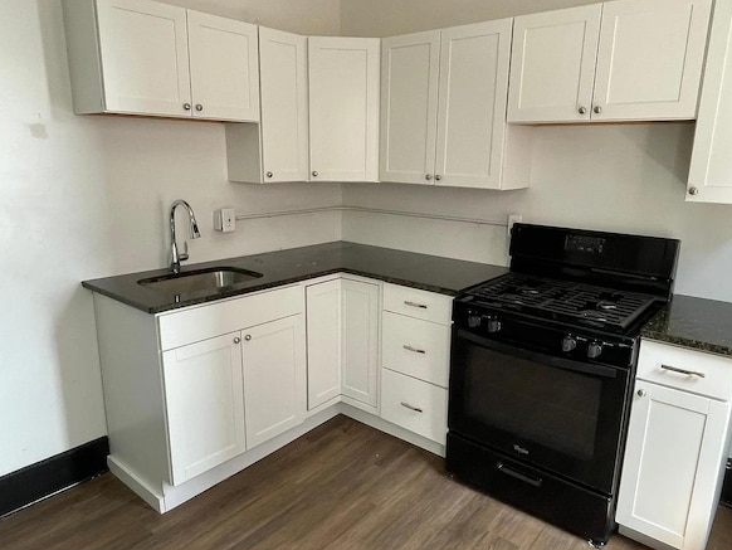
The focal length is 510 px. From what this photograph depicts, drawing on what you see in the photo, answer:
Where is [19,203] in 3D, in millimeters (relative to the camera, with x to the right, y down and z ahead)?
(-1434, -297, 2130)

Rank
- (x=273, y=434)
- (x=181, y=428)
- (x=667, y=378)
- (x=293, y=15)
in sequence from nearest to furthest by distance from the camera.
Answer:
(x=667, y=378) < (x=181, y=428) < (x=273, y=434) < (x=293, y=15)

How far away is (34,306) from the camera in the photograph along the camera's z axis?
2228mm

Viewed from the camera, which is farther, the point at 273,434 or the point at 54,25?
the point at 273,434

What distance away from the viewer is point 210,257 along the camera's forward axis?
2.85 meters

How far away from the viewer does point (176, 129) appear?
103 inches

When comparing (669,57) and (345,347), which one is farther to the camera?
(345,347)

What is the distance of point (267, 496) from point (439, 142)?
6.34ft

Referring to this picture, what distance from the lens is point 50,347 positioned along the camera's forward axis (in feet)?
7.56

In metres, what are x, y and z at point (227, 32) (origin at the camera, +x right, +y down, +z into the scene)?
(-0.65, -1.14, 2.41)

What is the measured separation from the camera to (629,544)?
206 centimetres

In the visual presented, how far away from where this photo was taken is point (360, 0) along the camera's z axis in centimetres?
324

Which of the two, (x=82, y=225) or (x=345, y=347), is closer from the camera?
(x=82, y=225)

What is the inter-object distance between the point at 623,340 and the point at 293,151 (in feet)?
6.21

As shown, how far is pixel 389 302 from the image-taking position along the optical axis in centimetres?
263

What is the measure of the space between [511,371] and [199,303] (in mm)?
1348

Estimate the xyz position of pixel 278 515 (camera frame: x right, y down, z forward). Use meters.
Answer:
(-0.38, 1.06, 2.24)

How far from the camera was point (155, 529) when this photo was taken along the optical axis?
7.06 ft

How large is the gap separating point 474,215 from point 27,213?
2.18m

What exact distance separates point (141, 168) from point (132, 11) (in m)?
0.70

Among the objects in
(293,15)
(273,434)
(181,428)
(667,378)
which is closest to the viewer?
(667,378)

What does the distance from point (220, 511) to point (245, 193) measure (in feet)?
5.52

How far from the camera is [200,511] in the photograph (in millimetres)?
2262
